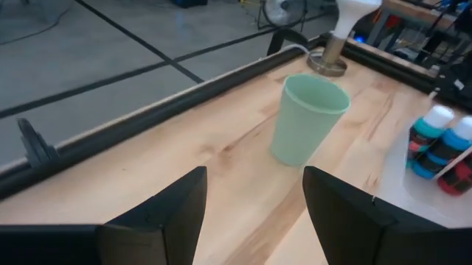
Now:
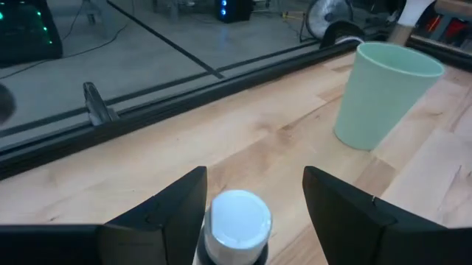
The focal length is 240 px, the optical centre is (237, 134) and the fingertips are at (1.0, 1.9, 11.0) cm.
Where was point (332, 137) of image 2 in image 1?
[269, 155]
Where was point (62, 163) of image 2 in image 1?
[3, 207]
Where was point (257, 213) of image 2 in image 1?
out of view
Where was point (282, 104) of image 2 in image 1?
[225, 123]
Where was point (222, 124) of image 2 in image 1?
[167, 149]
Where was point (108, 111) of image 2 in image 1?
[46, 149]
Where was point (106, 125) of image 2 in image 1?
[45, 165]
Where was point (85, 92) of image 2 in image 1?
[19, 128]
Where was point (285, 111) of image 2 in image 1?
[227, 130]
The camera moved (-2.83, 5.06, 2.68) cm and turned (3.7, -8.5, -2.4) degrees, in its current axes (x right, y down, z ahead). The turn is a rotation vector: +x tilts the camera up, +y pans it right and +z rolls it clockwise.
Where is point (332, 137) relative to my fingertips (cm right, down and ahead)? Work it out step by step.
In image 1: (269, 155)
Lens distortion: small
Without the rotation = (269, 155) rotated by (-3.7, 8.5, 2.4) degrees = (305, 174)
Disparity in y = 174 - 137 = 37 px
Pixels from centre = 174 - 134 = 40 px
Depth = (focal length * move down - pixels from centre * move ahead) / disparity = (240 * 5.06 - 40 * 2.68) / 37 = (1214.4 - 107.2) / 37 = 1107.2 / 37 = 29.9 cm
Right of the camera ~ 12.0 cm
Down from the camera ~ 0.3 cm
Offset = (right, down, depth) - fingertips = (12.0, 0.3, 29.9) - (1.0, 1.9, 11.0) = (11.0, -1.6, 18.9) cm
If I closed now, would that point be between the fingertips? no
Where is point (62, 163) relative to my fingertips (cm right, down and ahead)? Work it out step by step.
In image 1: (3, 207)
Lens distortion: small
Without the rotation = (3, 207) rotated by (-3.7, 8.5, 2.4) degrees = (58, 206)
Disparity in y = 206 - 163 = 43 px
Pixels from centre = 206 - 134 = 72 px
Depth = (focal length * move down - pixels from centre * move ahead) / disparity = (240 * 5.06 - 72 * 2.68) / 43 = (1214.4 - 192.96) / 43 = 1021.44 / 43 = 23.8 cm
Right of the camera ~ -17.7 cm
Down from the camera ~ 2.9 cm
Offset = (right, down, depth) - fingertips = (-17.7, 2.9, 23.8) - (1.0, 1.9, 11.0) = (-18.7, 1.0, 12.8) cm
If I closed now, would that point be between the fingertips? no
